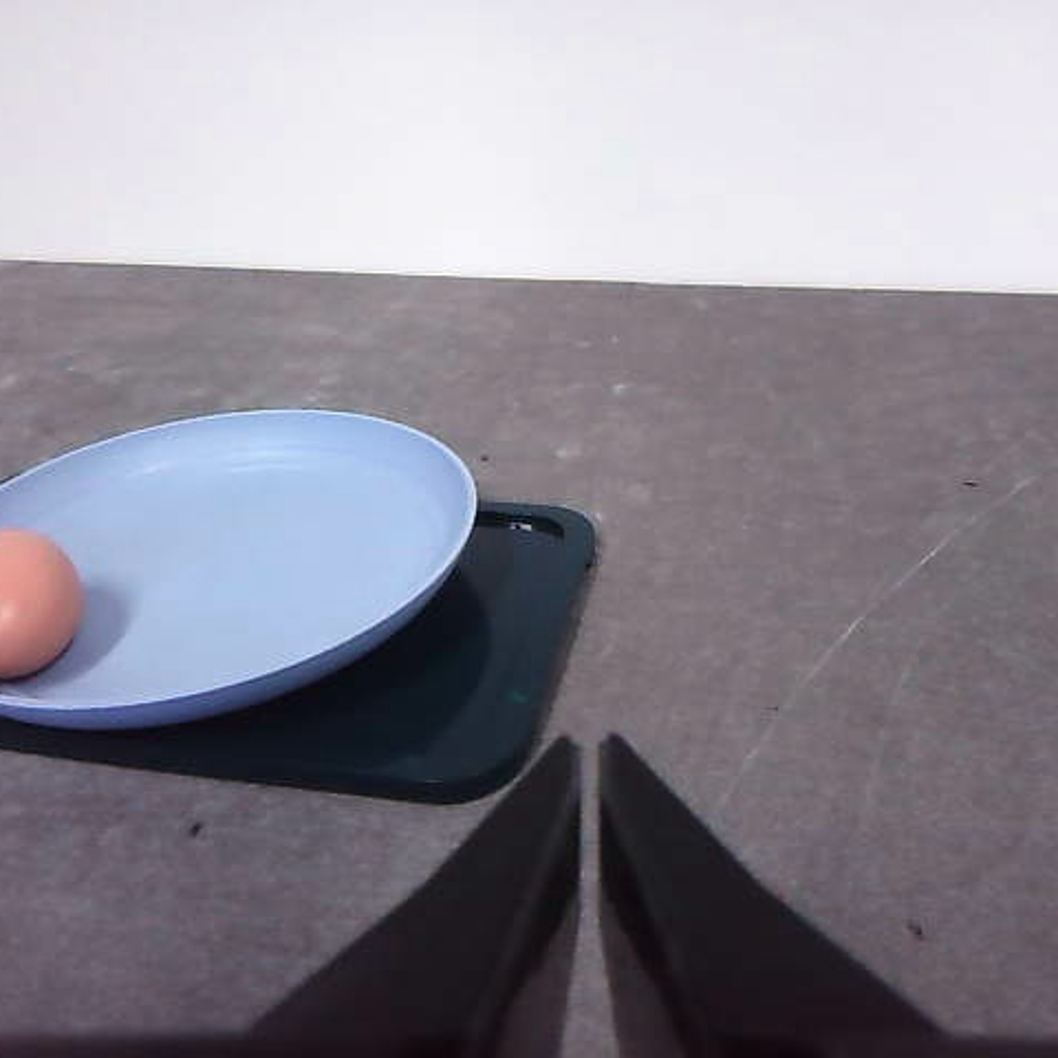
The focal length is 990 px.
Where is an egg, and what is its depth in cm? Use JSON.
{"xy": [7, 602], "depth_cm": 31.2}
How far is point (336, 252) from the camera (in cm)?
74.5
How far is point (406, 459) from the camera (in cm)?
41.5
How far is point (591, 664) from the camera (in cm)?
34.5
